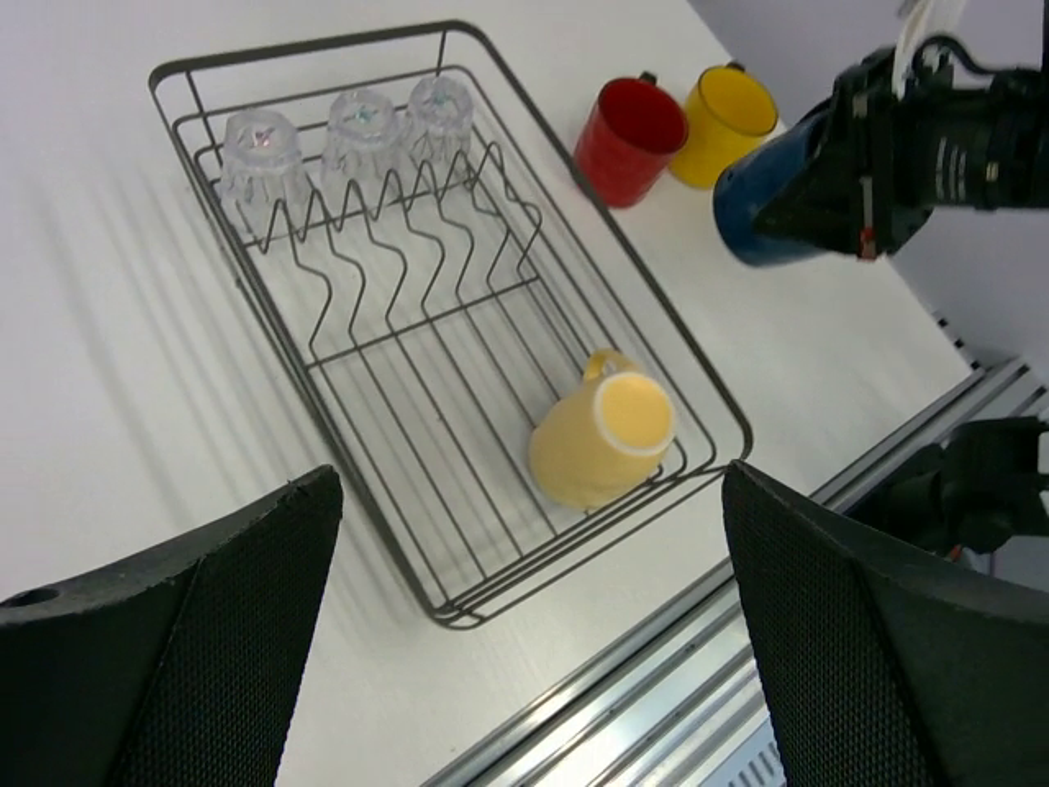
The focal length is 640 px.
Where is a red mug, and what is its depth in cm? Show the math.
Pixel: (635, 107)
Endpoints: (592, 110), (664, 167)
Span in the image = √((664 - 592)² + (167 - 110)²) = 92 px
Actual span ≈ 8.0 cm
Depth = focal length · actual span / span in the image = 640 · 8.0 / 92 = 55.7 cm
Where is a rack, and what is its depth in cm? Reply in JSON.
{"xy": [431, 307], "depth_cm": 52.3}
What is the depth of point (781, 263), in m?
0.453
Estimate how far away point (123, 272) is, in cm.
45.8
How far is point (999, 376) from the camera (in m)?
0.705
